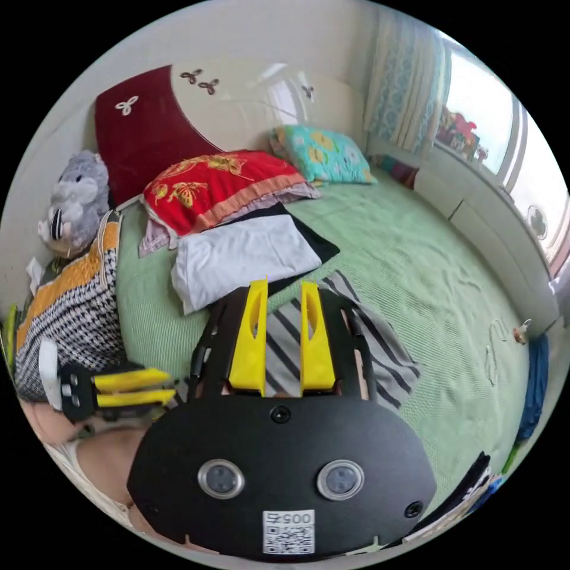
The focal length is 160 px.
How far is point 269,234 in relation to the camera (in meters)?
0.35

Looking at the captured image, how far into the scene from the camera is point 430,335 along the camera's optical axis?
27.3 centimetres

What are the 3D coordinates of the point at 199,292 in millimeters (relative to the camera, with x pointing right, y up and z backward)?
(-146, -9, -250)

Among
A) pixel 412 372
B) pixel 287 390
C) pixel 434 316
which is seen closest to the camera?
pixel 287 390

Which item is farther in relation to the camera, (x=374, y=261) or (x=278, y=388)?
(x=374, y=261)

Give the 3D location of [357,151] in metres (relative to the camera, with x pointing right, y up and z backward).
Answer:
(0.347, 0.675, -0.615)

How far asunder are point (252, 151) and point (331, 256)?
54.2cm

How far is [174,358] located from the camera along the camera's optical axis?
0.737 feet

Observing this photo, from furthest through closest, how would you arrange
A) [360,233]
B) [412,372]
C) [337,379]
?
[360,233], [412,372], [337,379]

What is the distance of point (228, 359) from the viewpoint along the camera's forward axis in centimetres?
6.6

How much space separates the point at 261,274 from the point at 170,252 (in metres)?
0.25

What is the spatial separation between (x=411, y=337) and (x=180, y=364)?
431 mm

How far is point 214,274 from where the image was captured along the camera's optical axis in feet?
0.89

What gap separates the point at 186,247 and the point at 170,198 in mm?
186

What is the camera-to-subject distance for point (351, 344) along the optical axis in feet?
0.24

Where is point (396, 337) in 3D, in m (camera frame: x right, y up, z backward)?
(0.191, -0.089, -0.245)

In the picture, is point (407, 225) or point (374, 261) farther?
point (407, 225)

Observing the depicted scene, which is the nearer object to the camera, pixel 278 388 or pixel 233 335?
pixel 233 335

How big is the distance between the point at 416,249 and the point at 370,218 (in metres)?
0.19

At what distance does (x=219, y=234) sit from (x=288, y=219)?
16.7cm

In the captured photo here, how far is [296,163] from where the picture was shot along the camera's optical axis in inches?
19.53

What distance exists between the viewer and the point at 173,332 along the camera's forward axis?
0.25 m

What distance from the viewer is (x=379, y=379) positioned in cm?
21.6
